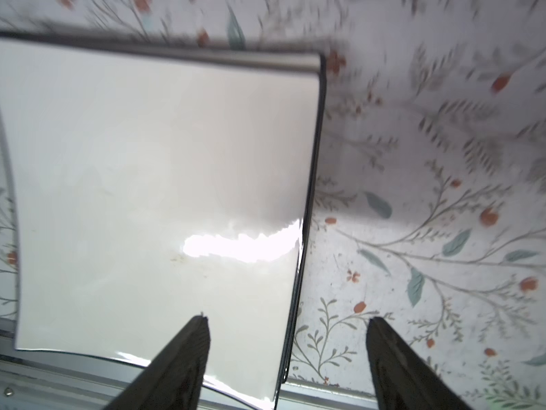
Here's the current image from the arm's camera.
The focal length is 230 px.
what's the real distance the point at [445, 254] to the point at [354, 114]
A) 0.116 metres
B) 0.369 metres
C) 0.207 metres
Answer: A)
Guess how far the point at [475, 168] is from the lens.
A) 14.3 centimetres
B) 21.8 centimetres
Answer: A)
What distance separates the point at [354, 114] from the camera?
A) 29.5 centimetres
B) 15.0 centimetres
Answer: B)
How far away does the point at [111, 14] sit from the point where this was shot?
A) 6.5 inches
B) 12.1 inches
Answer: A)
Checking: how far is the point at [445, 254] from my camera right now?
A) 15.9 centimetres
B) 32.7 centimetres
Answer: A)
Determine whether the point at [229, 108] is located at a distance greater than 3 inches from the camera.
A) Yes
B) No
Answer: A)
